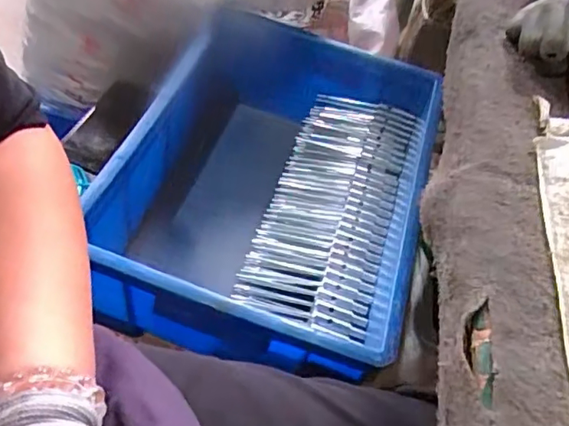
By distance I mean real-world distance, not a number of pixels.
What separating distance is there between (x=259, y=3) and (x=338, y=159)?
0.747ft

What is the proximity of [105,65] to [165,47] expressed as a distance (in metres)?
0.157

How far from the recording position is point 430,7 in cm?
82.7

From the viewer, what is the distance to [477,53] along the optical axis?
40.8 cm

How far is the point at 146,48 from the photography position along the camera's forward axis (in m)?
0.740

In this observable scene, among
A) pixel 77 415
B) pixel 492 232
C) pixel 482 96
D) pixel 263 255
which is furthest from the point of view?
pixel 263 255

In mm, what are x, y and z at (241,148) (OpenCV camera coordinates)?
(-60, -89, 744)

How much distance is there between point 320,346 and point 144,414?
0.536 ft

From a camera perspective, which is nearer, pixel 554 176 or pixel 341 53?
pixel 554 176

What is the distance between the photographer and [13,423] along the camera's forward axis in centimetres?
20.4

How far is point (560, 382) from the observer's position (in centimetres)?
25.2

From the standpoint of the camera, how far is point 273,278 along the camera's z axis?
21.39 inches

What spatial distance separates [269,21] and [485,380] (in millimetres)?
577

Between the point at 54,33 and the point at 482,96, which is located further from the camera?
the point at 54,33

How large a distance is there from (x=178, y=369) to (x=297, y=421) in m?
0.092

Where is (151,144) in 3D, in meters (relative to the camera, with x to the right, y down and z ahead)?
(-0.142, -0.073, 0.567)

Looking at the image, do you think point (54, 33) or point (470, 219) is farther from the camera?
point (54, 33)

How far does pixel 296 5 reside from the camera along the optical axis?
707mm

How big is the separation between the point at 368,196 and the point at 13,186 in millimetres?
411

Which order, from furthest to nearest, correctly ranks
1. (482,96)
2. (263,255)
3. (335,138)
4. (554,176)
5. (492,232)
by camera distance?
(335,138)
(263,255)
(482,96)
(554,176)
(492,232)

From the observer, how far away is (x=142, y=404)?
0.318 meters

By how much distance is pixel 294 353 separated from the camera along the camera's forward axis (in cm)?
47.4

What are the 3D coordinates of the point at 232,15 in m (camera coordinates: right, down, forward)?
(-0.068, -0.258, 0.695)
